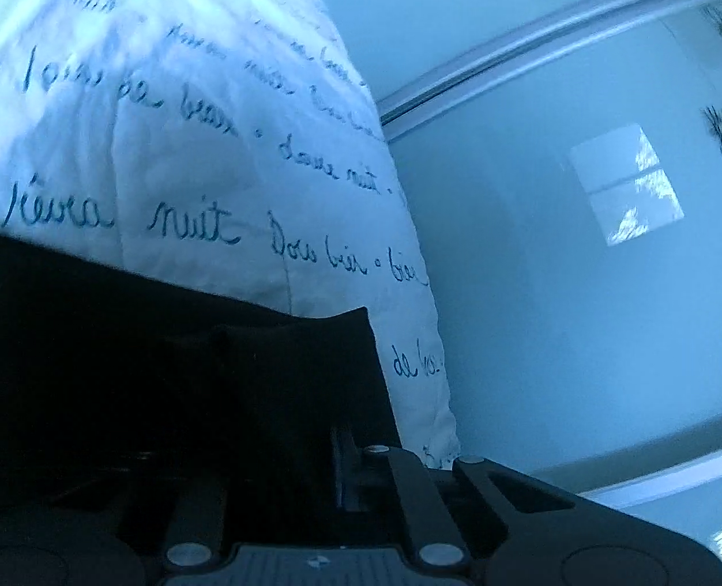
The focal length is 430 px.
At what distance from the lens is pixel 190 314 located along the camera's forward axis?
146 mm

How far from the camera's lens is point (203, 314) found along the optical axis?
5.94 inches

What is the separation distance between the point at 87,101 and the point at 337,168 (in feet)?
0.558

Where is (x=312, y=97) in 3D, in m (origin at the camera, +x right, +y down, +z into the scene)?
(-0.032, -0.143, 0.290)

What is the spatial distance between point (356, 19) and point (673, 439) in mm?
1049

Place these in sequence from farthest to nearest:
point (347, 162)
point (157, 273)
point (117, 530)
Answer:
point (347, 162)
point (157, 273)
point (117, 530)

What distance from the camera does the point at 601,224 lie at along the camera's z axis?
57.7 cm

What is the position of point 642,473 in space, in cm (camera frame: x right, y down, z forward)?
(43.4, 25.5, 50.6)

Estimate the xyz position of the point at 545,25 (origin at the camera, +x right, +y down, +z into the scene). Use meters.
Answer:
(0.344, -0.489, 0.618)

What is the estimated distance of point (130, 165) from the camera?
5.73 inches

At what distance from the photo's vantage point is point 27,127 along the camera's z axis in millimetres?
110

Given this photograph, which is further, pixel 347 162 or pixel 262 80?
pixel 347 162

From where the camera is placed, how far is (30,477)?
81 millimetres

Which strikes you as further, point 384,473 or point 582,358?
point 582,358

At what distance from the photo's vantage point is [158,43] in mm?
179

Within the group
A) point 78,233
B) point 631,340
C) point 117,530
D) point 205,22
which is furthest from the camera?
point 631,340

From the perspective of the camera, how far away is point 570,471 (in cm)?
56.9

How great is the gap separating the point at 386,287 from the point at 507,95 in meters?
0.575

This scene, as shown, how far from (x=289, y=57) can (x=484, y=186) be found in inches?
18.76

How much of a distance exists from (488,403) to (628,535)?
2.083ft

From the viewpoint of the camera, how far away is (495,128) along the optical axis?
68.0 centimetres

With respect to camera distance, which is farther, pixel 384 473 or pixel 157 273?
pixel 157 273

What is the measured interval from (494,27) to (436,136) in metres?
0.263
